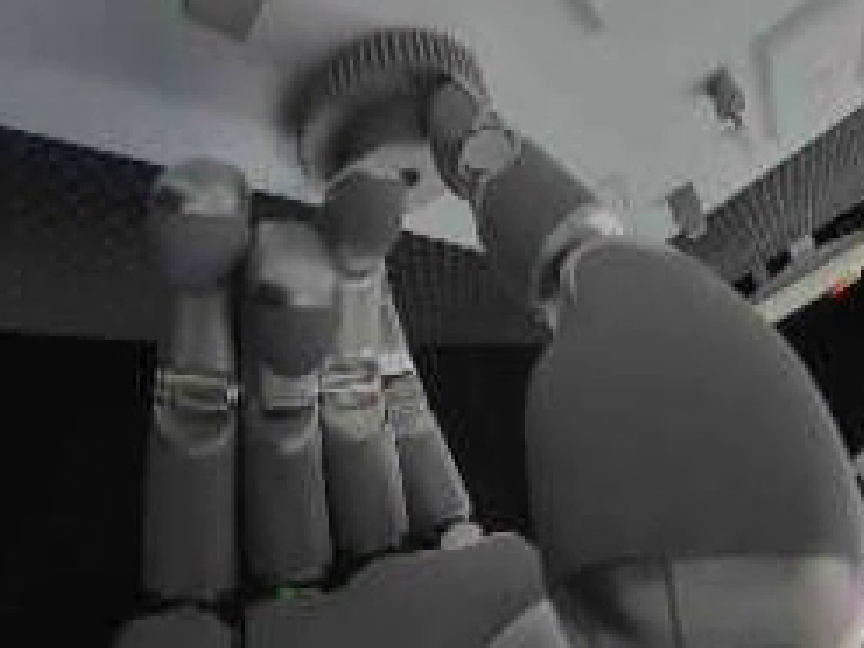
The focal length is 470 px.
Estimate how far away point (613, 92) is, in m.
0.172
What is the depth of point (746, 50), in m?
0.172
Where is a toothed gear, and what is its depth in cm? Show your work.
Pixel: (376, 68)
Edge pixels: (298, 131), (462, 45)
Size in pixels = sqrt((462 - 298)^2 + (131 - 45)^2) = 185 px
Physical size: about 4.8 cm
Distance = focal length * physical size / size in pixels = 470 * 4.8 / 185 = 12.2 cm
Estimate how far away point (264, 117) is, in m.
0.125
